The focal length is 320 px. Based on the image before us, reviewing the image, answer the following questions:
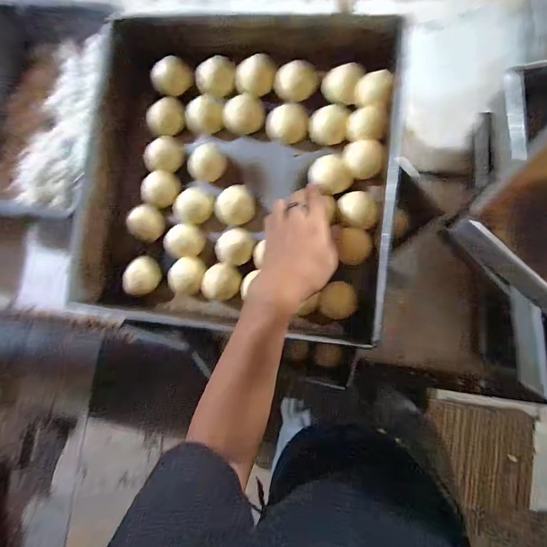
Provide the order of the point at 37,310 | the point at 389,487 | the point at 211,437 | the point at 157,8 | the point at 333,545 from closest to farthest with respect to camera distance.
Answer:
the point at 211,437 < the point at 333,545 < the point at 389,487 < the point at 157,8 < the point at 37,310

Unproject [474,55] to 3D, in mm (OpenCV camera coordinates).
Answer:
(366, -400, 565)

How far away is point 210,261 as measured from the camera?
490mm

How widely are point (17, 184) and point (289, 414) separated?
0.708 meters

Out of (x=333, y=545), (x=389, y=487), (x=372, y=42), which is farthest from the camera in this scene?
(x=389, y=487)

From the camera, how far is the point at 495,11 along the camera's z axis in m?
0.537

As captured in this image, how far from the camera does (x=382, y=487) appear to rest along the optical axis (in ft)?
1.747

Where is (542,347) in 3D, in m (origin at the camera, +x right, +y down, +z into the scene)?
(0.307, 0.084, 0.359)

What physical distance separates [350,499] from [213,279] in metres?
0.411

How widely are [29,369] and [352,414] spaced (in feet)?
2.417

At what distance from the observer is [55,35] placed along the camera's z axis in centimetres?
66.6

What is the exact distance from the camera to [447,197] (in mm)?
583

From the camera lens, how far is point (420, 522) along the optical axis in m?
0.511

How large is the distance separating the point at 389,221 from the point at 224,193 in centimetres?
23.0

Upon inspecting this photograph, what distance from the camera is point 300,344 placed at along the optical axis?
629 millimetres

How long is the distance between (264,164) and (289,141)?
0.162 feet

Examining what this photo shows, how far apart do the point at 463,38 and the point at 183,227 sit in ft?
1.968

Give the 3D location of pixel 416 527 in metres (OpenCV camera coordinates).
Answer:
(0.224, 0.395, 0.508)

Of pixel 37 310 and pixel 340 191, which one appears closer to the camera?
pixel 340 191

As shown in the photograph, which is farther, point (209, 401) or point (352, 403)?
point (352, 403)

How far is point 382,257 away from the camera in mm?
379

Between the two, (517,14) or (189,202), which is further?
(517,14)

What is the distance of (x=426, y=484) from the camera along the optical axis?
534 millimetres
